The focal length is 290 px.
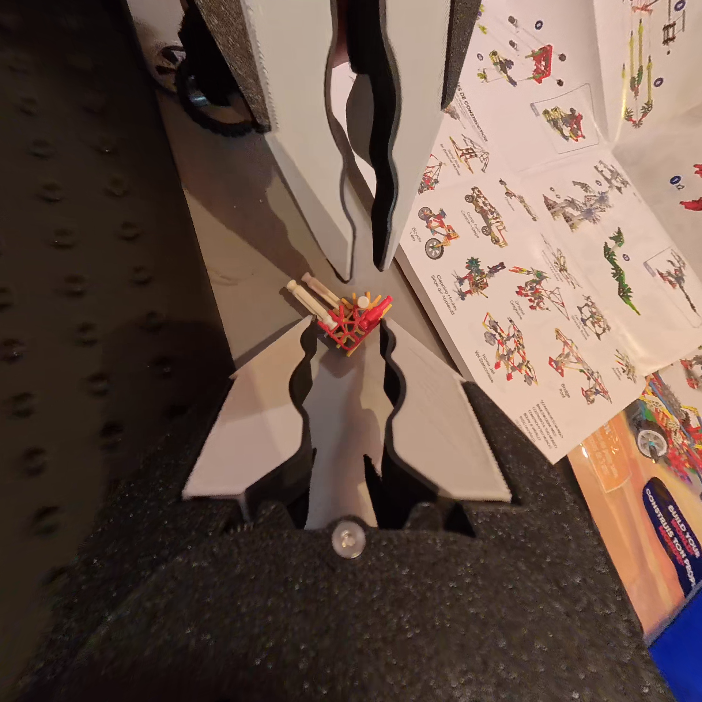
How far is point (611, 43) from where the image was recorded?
0.269m

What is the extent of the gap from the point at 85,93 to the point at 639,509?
39.0cm

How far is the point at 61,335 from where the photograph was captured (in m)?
0.118

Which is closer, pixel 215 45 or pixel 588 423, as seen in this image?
pixel 215 45

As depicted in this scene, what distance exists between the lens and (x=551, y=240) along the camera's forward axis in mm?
228

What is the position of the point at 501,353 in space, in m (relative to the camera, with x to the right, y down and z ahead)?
(0.096, 0.002, 0.187)

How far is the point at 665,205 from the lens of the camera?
274 millimetres

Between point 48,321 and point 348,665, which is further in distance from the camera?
point 48,321

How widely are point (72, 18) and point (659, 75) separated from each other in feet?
1.470

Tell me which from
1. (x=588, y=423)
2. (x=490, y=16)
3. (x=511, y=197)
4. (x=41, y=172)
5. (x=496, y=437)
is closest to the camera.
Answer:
(x=496, y=437)

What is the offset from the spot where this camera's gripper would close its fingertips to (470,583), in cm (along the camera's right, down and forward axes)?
(1.8, 5.1, -10.6)

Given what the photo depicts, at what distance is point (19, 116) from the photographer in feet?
0.427

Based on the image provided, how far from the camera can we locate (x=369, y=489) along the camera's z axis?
0.160 meters

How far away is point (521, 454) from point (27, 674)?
0.557 ft

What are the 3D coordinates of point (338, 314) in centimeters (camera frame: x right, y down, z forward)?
(-0.7, -2.0, 15.7)

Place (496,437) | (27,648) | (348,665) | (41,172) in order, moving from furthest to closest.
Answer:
(41,172), (27,648), (496,437), (348,665)

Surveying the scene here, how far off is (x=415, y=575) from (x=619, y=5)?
0.461 metres

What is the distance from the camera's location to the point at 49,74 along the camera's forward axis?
138mm

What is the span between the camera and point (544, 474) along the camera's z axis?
6.7 cm

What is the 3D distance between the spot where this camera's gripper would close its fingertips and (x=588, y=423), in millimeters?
169

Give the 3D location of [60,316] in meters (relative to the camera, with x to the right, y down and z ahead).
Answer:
(-0.118, -0.014, 0.119)

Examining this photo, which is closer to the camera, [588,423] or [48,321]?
[48,321]

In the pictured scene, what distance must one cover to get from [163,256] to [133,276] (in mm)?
16

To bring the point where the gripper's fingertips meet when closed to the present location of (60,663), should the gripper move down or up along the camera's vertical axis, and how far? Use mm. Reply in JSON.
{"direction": "down", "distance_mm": 59}

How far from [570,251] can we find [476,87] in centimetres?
16.4

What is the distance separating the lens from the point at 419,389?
9.0 centimetres

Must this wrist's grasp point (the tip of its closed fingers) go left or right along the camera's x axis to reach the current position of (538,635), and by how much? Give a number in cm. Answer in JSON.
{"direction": "right", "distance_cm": 2.6}
